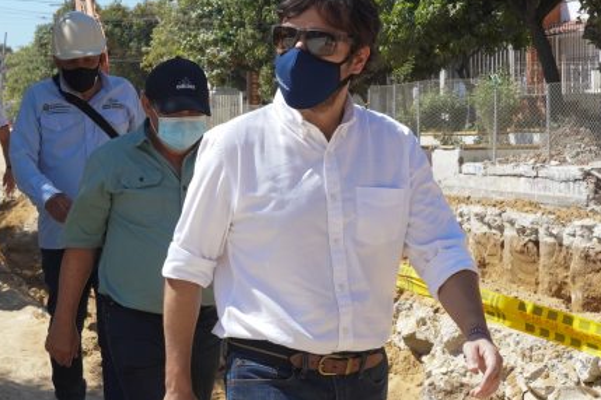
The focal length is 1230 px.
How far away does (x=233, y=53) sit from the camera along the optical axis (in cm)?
4340

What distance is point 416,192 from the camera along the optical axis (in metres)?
3.30

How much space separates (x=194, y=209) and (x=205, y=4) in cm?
4342

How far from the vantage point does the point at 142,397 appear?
14.9ft

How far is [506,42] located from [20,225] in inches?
618

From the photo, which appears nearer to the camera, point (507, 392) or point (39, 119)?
point (39, 119)

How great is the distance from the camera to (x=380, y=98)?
25075 millimetres

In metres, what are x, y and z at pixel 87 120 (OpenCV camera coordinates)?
(-1.05, -0.39, 6.08)

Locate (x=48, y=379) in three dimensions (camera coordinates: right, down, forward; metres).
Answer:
(-1.62, 1.16, 7.88)

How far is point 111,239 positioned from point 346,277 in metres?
1.73

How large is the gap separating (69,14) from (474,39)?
67.8 ft

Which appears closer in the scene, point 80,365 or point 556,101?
point 80,365

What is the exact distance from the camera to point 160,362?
456cm

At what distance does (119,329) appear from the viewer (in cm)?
457

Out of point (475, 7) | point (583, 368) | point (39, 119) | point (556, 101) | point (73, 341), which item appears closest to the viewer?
point (73, 341)

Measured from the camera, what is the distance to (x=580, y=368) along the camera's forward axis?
920 centimetres

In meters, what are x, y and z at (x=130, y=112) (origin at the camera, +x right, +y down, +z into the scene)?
(-0.86, -0.44, 6.20)

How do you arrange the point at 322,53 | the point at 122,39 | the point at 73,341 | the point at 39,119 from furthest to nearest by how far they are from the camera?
1. the point at 122,39
2. the point at 39,119
3. the point at 73,341
4. the point at 322,53

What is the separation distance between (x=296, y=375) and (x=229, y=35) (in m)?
41.1

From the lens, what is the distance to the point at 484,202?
1697 cm

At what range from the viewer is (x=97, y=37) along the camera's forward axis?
19.7 ft

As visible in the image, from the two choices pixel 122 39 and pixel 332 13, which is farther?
pixel 122 39

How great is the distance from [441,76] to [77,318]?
25619 millimetres
